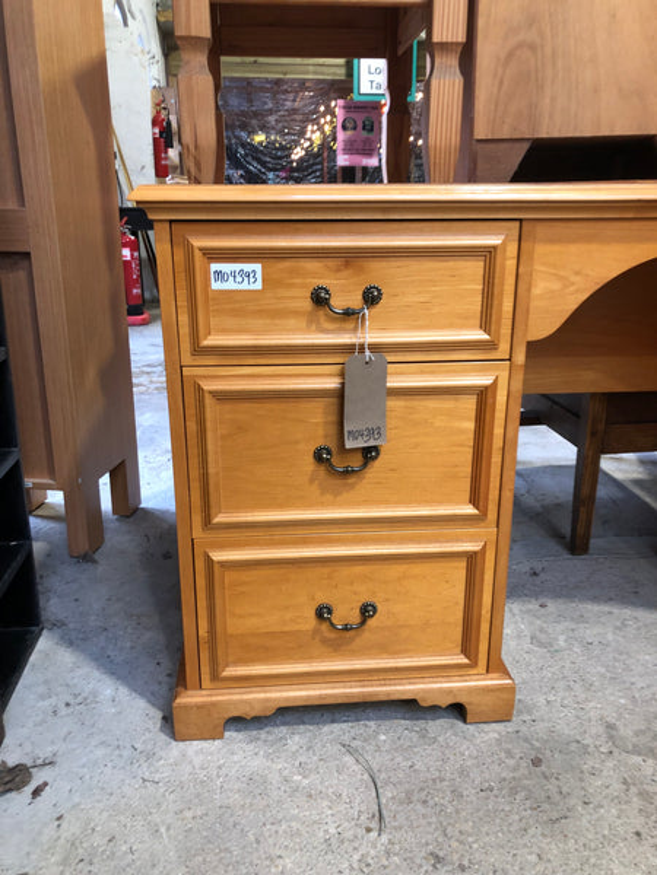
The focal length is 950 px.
Judging from the image, the middle drawer at (307, 417) is about 39.8 cm long.
Between the bottom drawer at (345, 581) and the middle drawer at (307, 417), the distance is 23.7 cm.
For the brown cardboard price tag at (365, 400), the width is 4.9 cm.
Measured end to end, the top drawer at (342, 258) is approximately 40.9 cm.
The string on tag at (367, 334) and the top drawer at (342, 258) sit about 9.6 cm from each other.
